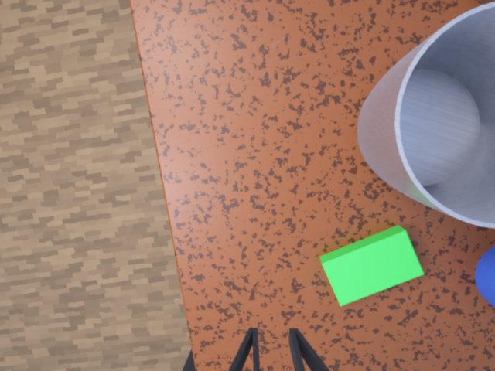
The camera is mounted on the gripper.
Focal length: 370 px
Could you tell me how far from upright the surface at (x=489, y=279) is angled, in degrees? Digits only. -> 3
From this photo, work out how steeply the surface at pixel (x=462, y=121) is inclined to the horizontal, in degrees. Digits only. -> 0
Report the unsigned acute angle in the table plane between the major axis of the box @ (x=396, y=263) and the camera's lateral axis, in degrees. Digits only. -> 24
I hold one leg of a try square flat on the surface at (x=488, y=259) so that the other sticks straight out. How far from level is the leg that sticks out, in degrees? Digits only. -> 3
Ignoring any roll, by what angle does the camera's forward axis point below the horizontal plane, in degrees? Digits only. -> 82
